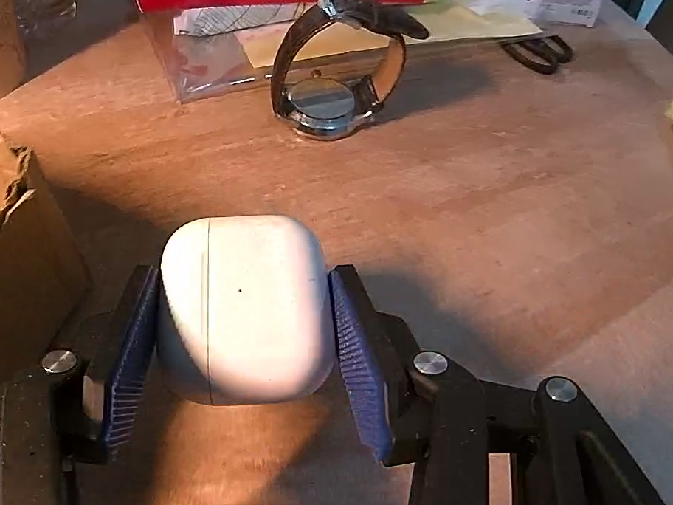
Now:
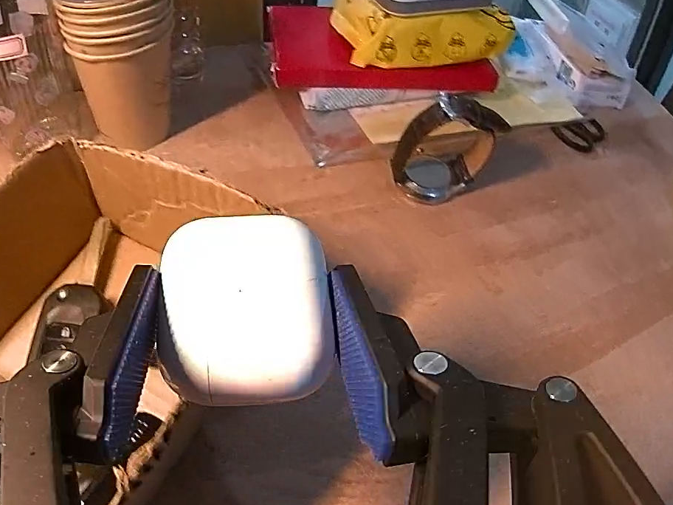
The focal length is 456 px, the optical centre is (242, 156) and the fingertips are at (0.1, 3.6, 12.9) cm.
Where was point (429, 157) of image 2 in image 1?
[329, 82]
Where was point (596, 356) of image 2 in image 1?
[566, 349]
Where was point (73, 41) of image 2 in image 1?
out of view
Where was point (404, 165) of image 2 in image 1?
[286, 91]
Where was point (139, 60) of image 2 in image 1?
out of view
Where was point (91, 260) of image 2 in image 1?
out of view
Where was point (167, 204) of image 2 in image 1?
out of view
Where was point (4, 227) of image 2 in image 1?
out of view
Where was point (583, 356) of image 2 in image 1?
[545, 350]
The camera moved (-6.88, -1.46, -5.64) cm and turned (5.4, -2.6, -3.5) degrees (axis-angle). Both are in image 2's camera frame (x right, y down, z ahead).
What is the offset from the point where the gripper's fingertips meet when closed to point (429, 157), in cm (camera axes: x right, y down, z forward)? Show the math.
Same point in image 1: (329, 82)
Lens distortion: too large to triangulate
Depth ≈ 28.9 cm
Right of the camera ≈ 12.5 cm
Down from the camera ≈ 0.1 cm
Offset = (right, down, depth) - fingertips = (12.5, 0.1, 28.9) - (0.1, 3.6, 12.9) = (12.4, -3.5, 16.0) cm
Would the fingertips close on that exact spot? no
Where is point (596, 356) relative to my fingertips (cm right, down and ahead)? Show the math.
Same point in image 1: (566, 349)
Lens distortion: too large to triangulate
Depth ≈ 17.6 cm
Right of the camera ≈ 19.5 cm
Down from the camera ≈ 11.1 cm
Offset = (right, down, depth) - fingertips = (19.5, 11.1, 17.6) - (0.1, 3.6, 12.9) = (19.4, 7.5, 4.7) cm
Would the fingertips close on that exact spot? no
